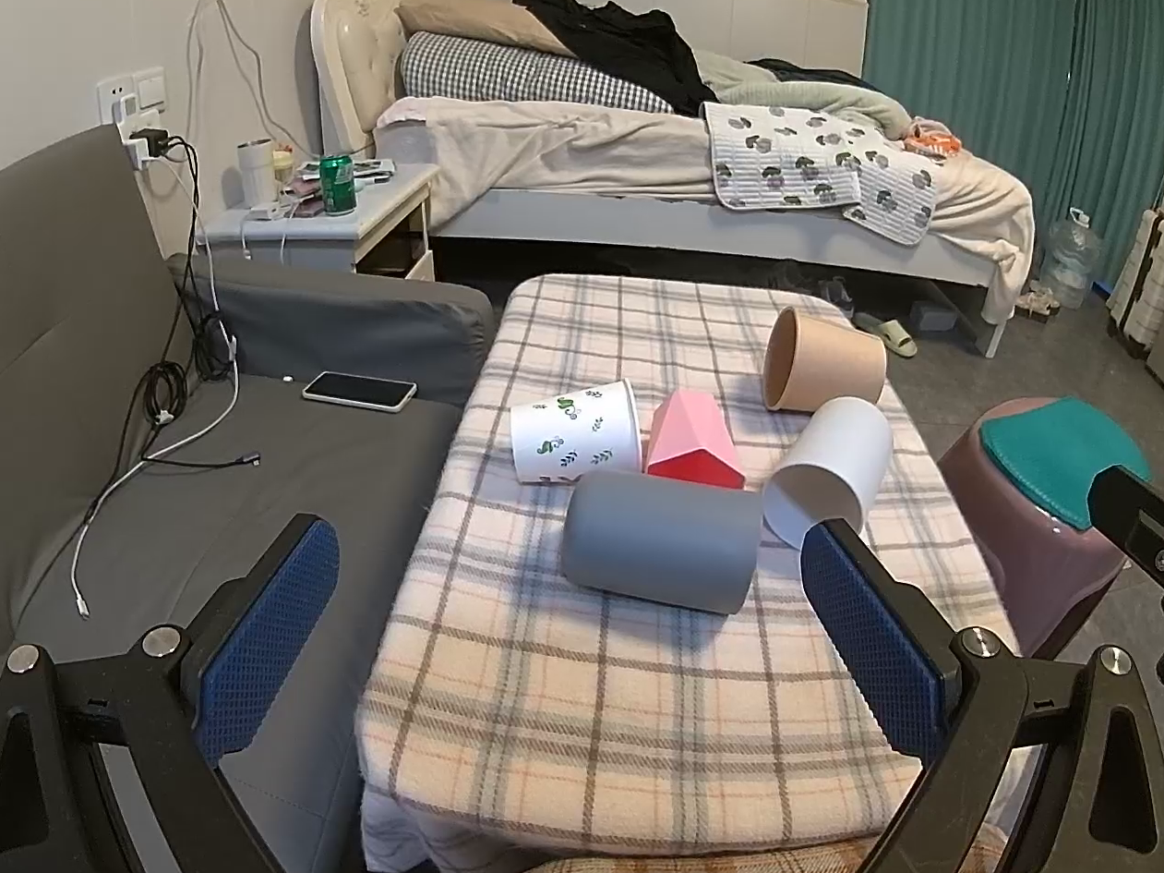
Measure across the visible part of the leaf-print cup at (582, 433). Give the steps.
Real span ~ 8.1 cm
Edge pixels: (512, 446), (638, 424)
Span in pixels = sqrt((638 - 512)**2 + (446 - 424)**2) = 128 px
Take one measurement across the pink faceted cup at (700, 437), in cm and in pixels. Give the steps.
Real span ~ 5.3 cm
Edge pixels: (652, 429), (733, 443)
Span in pixels = sqrt((733 - 652)**2 + (443 - 429)**2) = 82 px
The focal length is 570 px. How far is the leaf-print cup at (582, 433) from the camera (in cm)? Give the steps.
Distance = focal length * real span / span in pixels = 570 * 8.1 / 128 = 36.1 cm
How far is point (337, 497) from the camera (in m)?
0.622
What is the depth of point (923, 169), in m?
1.285
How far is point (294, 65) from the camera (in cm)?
119.2
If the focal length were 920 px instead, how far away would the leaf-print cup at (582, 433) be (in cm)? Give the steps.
Distance = focal length * real span / span in pixels = 920 * 8.1 / 128 = 58.2 cm
